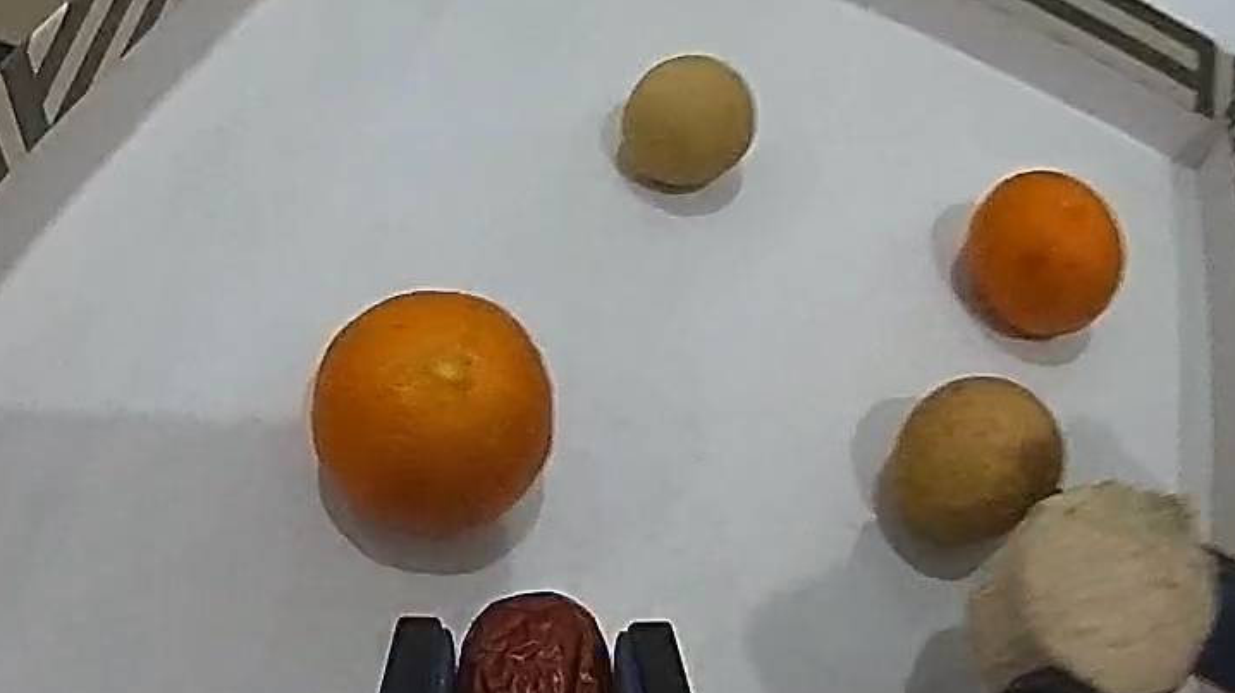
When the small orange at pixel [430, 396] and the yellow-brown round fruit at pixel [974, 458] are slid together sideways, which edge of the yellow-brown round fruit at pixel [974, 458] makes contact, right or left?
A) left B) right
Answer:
A) left
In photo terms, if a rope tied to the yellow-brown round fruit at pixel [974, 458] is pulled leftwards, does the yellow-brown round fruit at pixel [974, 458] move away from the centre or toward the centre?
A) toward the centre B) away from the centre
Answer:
A) toward the centre
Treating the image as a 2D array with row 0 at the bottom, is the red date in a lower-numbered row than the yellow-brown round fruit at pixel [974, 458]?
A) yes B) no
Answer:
A) yes
